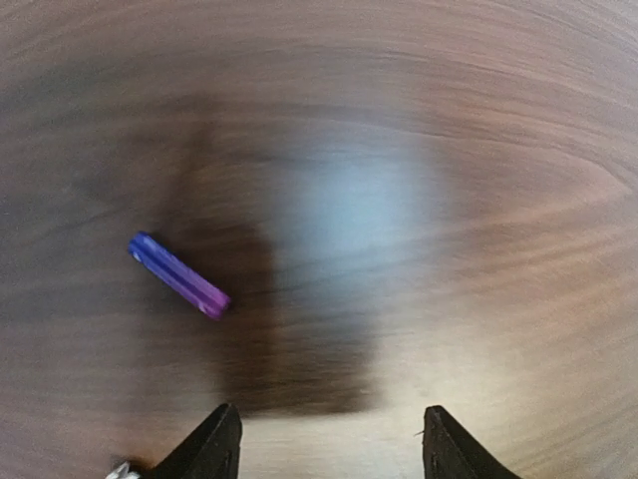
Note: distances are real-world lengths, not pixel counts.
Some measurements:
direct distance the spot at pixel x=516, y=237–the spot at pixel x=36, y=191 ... 22.1 cm
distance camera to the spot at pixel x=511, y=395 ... 13.4 cm
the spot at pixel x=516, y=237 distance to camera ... 13.3 cm
